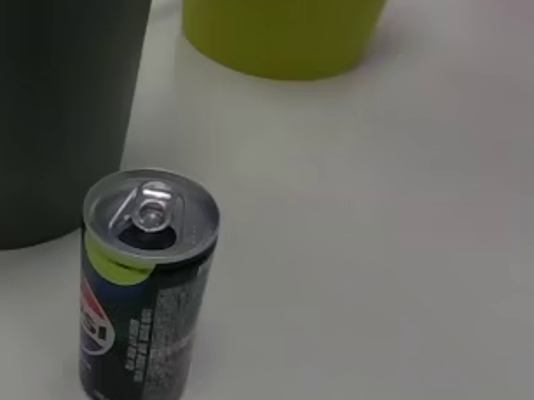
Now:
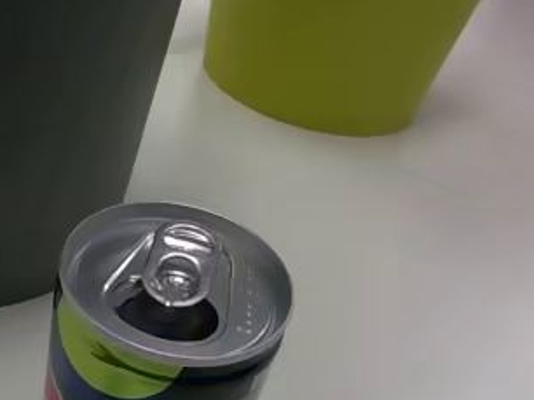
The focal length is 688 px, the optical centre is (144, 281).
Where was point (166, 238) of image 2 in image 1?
[144, 191]
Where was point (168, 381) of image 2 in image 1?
[148, 273]
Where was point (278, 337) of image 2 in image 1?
[212, 242]
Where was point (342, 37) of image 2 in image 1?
[289, 2]
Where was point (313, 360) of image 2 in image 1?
[268, 262]
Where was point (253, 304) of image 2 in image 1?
[197, 224]
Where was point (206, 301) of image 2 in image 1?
[169, 226]
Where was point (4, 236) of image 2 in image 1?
[39, 193]
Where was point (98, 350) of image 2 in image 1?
[109, 258]
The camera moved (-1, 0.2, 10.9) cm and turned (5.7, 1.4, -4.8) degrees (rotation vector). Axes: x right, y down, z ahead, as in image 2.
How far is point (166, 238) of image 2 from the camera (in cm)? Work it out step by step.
Same point in image 1: (144, 191)
Lens distortion: small
Without the rotation = (144, 191) rotated by (-5.7, -1.4, 4.8) degrees = (132, 259)
Shift in x = 132 - 166 = -34 px
Pixels from centre = 132 - 144 = -12 px
Depth = (focal length * move right - pixels from centre * move ahead) / shift = (688 * (-1) - (-12) * 10.9) / (-34) = (-688 - (-130.8)) / (-34) = -557.2 / (-34) = 16.4 cm
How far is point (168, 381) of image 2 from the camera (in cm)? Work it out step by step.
Same point in image 1: (148, 273)
Lens distortion: small
Without the rotation = (148, 273) rotated by (-5.7, -1.4, 4.8) degrees = (129, 341)
Shift in y = 341 - 381 = -40 px
Pixels from centre = 341 - 281 = 60 px
Depth = (focal length * move down - pixels from centre * move ahead) / shift = (688 * 0.2 - 60 * 10.9) / (-40) = (137.6 - 654) / (-40) = -516.4 / (-40) = 12.9 cm
